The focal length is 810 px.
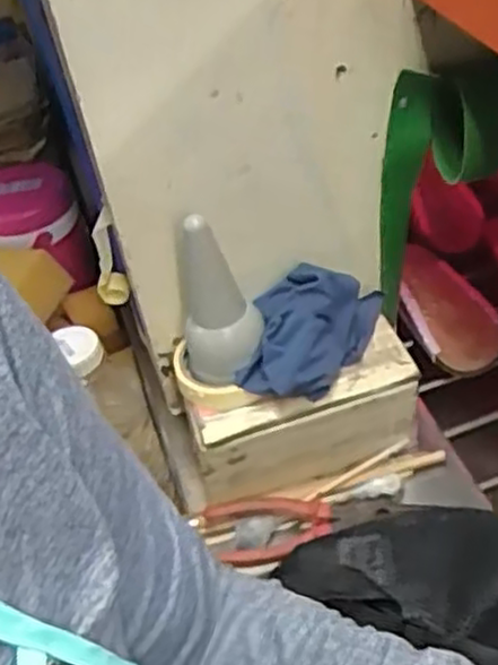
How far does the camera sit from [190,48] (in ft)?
1.847

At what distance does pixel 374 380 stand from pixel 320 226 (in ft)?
0.461

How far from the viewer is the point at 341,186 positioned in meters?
0.690

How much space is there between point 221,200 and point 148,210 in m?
0.062

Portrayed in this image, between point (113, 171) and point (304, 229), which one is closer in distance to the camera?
point (113, 171)

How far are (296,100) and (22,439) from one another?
0.446 meters

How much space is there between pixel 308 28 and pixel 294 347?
25.3cm

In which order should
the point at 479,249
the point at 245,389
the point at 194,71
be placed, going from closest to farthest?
the point at 194,71 → the point at 245,389 → the point at 479,249

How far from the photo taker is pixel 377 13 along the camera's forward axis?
591mm

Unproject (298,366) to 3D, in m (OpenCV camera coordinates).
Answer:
(0.041, 0.028, 0.669)

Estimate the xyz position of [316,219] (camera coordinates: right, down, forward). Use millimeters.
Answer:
(59, -98, 698)

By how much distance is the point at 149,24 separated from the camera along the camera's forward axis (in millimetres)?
543

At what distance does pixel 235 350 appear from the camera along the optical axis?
0.675 m

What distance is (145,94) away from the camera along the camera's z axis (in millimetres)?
581

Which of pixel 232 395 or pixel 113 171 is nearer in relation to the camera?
pixel 113 171

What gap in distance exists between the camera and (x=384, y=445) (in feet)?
2.375

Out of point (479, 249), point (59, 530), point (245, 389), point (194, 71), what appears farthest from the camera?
point (479, 249)

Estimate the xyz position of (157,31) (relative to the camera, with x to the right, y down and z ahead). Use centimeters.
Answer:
(-6.3, -20.7, 54.8)

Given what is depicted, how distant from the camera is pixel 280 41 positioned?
58.5 cm

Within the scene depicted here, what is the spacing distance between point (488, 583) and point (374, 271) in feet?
0.956

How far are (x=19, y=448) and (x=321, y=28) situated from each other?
44.5 centimetres

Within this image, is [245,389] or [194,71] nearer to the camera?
[194,71]

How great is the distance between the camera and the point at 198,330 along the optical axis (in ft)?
2.220
